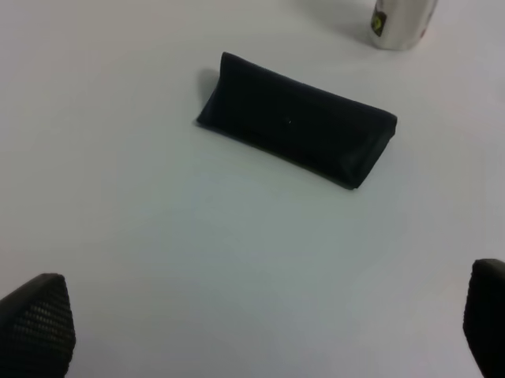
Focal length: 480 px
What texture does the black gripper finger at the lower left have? Ridged
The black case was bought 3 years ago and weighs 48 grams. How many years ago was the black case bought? The black case was bought 3 years ago.
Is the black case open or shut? Shut
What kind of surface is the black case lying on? A plain white tabletop
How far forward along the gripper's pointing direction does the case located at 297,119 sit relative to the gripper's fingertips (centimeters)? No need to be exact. 29 cm
